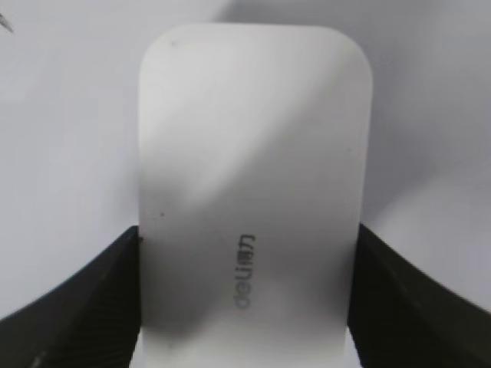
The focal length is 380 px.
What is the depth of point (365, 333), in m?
0.098
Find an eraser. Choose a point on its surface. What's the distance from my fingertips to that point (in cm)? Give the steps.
Where the fingertips would meet: at (243, 248), depth ≈ 12.1 cm
Eraser: at (249, 176), depth ≈ 9.9 cm
Ahead = object depth - fingertip depth = 9.9 - 12.1 = -2.2 cm
Right of the fingertips ≈ 0.2 cm
Down from the fingertips ≈ -2.4 cm
Straight-line distance = √(ahead² + right² + down²) = √((-2.2)² + 0.2² + (-2.4)²) = 3.3 cm
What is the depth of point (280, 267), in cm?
10.2
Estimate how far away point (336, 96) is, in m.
0.095
